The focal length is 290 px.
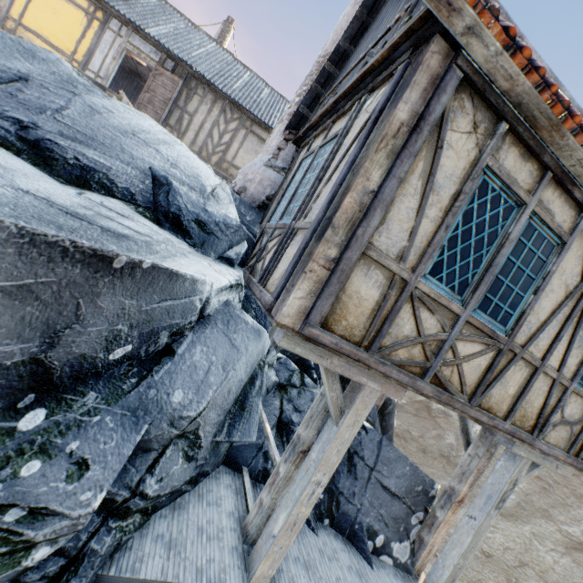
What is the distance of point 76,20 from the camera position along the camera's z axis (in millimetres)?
10984

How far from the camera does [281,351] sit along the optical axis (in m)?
8.33

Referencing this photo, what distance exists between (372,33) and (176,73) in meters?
11.1

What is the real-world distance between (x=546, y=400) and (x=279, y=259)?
4.23 metres

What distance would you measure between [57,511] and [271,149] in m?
6.62

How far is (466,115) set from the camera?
9.39 ft

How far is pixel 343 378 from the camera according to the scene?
3857 millimetres

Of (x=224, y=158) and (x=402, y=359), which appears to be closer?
(x=402, y=359)

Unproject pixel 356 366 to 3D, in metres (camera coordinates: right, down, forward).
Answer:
(0.74, 0.85, 3.30)

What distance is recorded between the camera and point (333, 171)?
3.36 m

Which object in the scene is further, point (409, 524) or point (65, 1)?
point (65, 1)

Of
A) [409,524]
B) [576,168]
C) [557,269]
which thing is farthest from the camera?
[409,524]

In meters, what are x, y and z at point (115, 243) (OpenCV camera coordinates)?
(-1.34, -0.36, 2.21)

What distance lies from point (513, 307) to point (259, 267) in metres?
3.39

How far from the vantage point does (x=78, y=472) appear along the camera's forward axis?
2.38 m

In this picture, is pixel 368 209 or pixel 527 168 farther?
pixel 527 168

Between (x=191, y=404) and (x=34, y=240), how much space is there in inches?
88.3

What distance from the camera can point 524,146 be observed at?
10.2 ft

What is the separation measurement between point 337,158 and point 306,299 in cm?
187

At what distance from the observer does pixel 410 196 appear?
2873 millimetres

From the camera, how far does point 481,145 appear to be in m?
2.98

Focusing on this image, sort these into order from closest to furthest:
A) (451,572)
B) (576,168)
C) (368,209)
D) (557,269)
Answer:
(368,209)
(576,168)
(557,269)
(451,572)

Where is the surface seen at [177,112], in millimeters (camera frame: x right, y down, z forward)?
(-4893, -7661, 12477)
